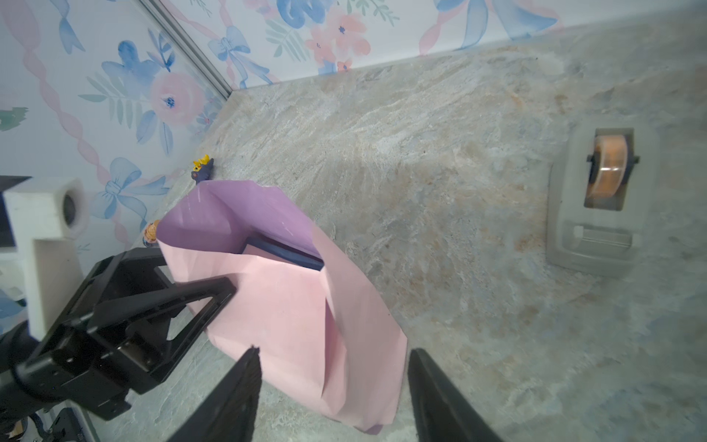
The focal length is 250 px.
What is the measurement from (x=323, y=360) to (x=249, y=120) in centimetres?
60.0

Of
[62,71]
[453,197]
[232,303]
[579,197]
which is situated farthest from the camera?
[62,71]

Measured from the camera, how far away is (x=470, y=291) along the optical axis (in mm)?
251

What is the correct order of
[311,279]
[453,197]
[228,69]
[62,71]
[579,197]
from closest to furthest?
1. [311,279]
2. [579,197]
3. [453,197]
4. [62,71]
5. [228,69]

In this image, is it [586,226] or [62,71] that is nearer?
[586,226]

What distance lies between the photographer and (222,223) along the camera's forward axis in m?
0.213

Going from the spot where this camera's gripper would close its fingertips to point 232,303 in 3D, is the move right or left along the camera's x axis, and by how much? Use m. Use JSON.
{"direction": "left", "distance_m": 0.083}

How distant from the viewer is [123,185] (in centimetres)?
60.5

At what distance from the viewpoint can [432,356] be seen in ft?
0.786

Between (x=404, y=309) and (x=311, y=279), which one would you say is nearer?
(x=311, y=279)

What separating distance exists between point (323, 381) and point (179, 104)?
794 millimetres

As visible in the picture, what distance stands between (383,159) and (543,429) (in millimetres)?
317

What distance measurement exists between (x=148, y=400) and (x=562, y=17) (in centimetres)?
77.3

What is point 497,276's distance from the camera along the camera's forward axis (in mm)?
248

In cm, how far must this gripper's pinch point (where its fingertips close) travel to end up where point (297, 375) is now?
7.4

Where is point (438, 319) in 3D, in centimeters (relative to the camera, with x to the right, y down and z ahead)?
(10.2, 9.4, 25.1)

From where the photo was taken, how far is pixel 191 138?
0.724 metres

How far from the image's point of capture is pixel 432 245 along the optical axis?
289 millimetres

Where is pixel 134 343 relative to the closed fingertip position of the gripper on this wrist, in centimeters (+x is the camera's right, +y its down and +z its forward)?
(-13.6, 2.5, 7.0)

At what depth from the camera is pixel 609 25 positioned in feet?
1.068

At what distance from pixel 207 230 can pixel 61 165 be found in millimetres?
572

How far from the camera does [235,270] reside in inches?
7.66

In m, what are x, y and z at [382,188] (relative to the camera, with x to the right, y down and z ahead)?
(0.064, -0.044, 0.356)

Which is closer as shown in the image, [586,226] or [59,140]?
[586,226]

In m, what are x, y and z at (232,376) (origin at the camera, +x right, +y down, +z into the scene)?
(-0.034, 0.047, 0.080)

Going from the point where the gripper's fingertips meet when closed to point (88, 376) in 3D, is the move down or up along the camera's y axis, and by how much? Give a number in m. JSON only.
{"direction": "down", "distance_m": 0.038}

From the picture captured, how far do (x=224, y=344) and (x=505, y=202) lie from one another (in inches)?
12.08
